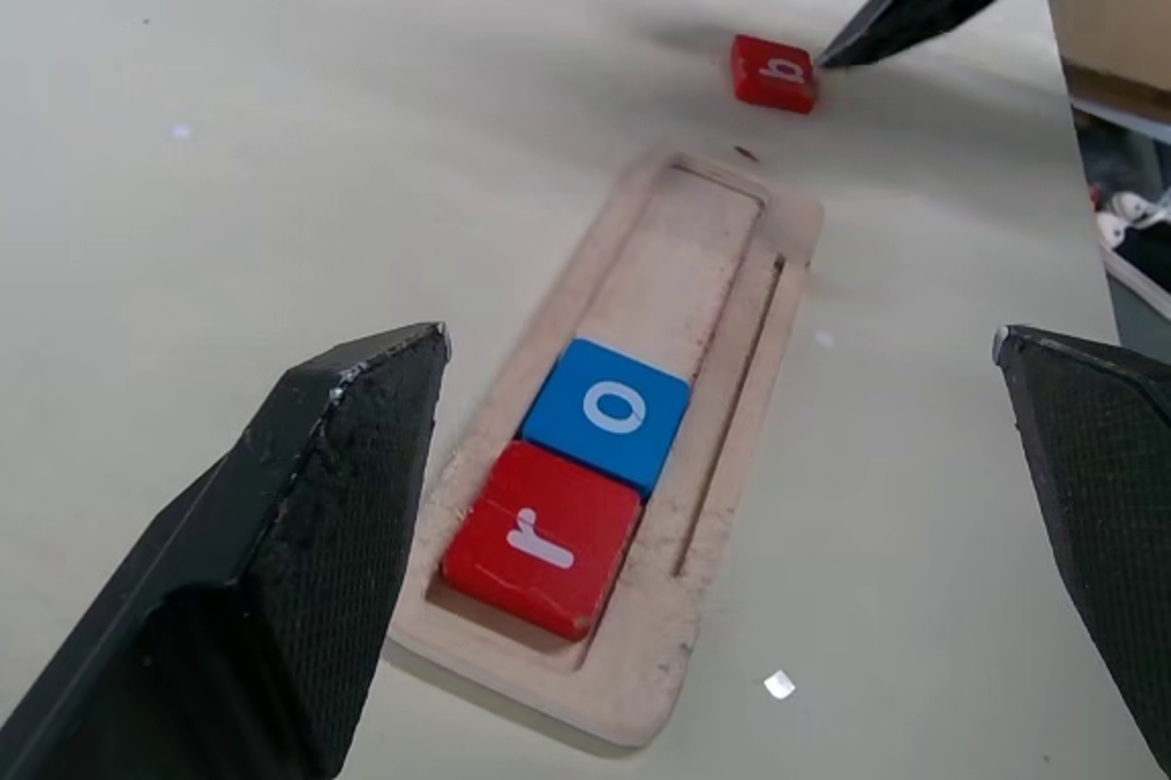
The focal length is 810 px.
Input: Find the true width of the wooden tray seen at column 684, row 277. In meters, please.
Output: 0.060 m
Input: At what distance from the camera does the wooden tray seen at column 684, row 277 appear in meters?
Output: 0.219 m
